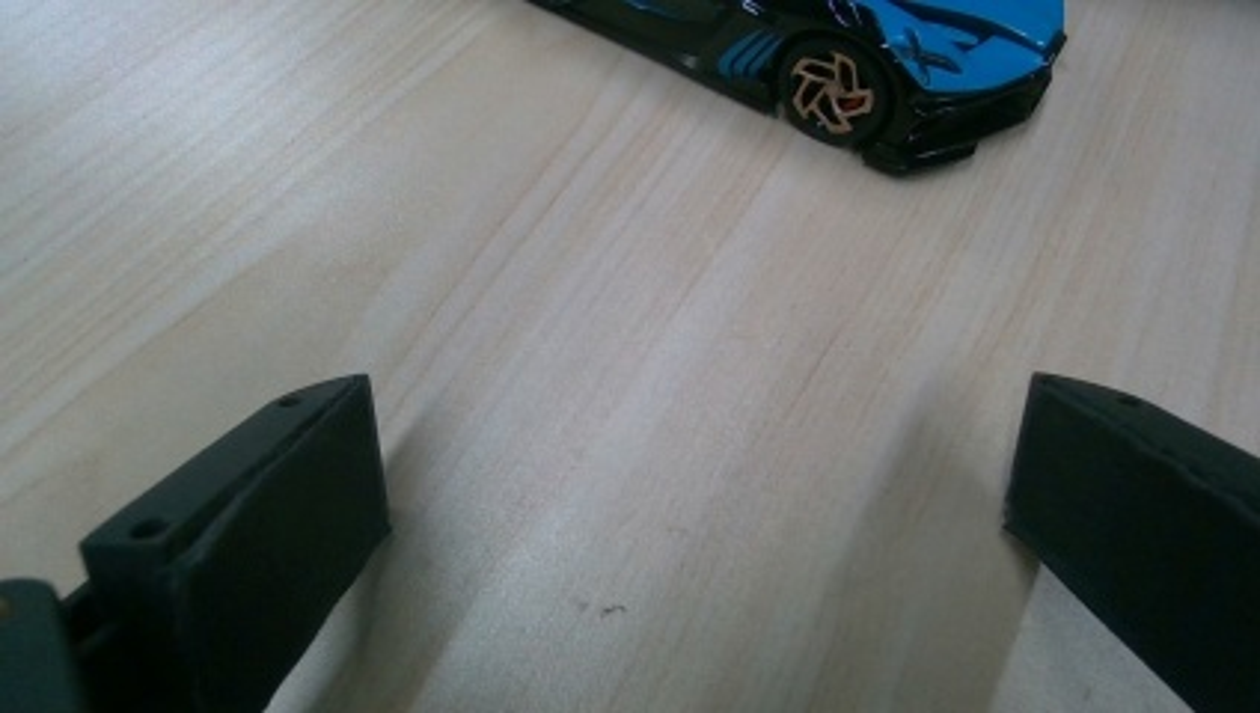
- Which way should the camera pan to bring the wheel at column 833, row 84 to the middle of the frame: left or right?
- right
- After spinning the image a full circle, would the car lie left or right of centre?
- right
